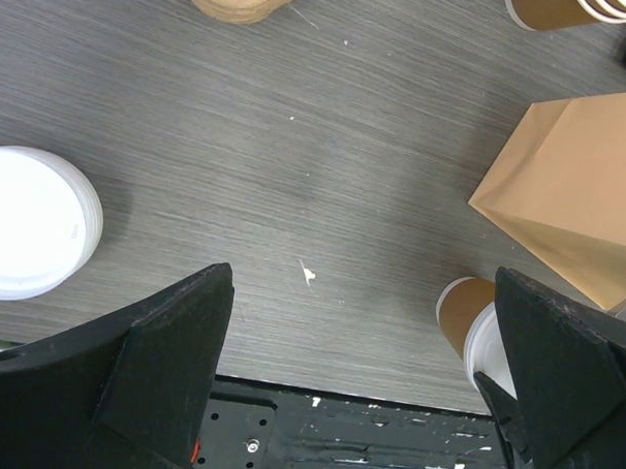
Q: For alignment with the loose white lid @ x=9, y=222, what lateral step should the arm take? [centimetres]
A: 21.4 centimetres left, more or less.
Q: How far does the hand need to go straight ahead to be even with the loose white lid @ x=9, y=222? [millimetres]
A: Estimated 89 millimetres.
